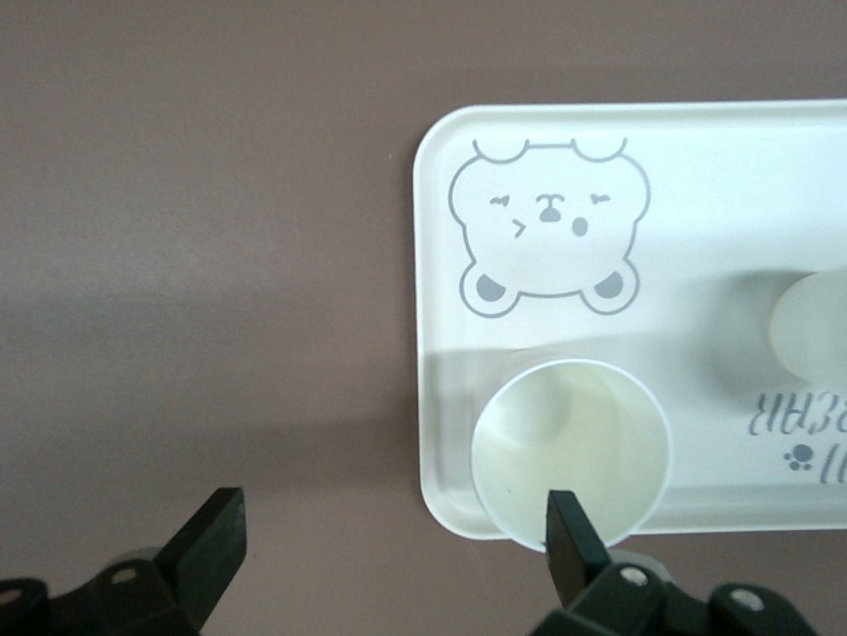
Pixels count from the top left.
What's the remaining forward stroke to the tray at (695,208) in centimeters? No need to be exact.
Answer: approx. 11 cm
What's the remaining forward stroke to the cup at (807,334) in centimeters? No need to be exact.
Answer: approx. 8 cm
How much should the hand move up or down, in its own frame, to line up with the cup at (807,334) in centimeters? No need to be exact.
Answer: up 5 cm
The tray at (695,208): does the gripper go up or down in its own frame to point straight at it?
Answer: up
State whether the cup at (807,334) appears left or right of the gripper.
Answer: right
